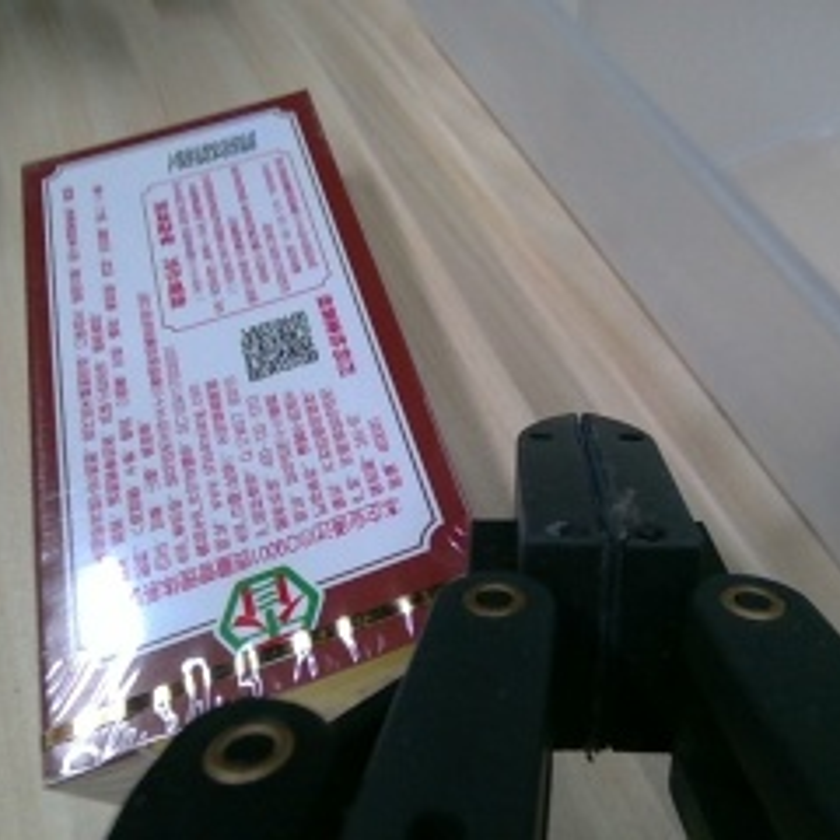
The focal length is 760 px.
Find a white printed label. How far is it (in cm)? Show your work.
Position in the image: (225, 421)
Opposite edges: (59, 421), (368, 328)
Apparent size = √((368 − 59)² + (421 − 328)²) = 323 px
Physical size ≈ 4.9 cm
Distance from the camera = focal length × physical size / apparent size = 760 × 4.9 / 323 = 11.5 cm
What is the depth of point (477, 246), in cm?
16.4
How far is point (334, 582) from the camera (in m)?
0.100
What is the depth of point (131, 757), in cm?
9.1
